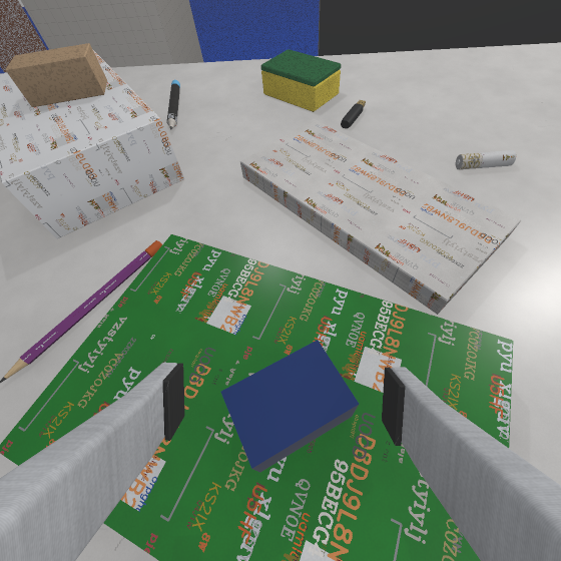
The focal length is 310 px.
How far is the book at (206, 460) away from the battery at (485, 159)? Roughly 34.1 cm
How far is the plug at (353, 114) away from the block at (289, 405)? Roughly 34.2 cm
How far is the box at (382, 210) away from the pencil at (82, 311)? Roughly 25.0 cm
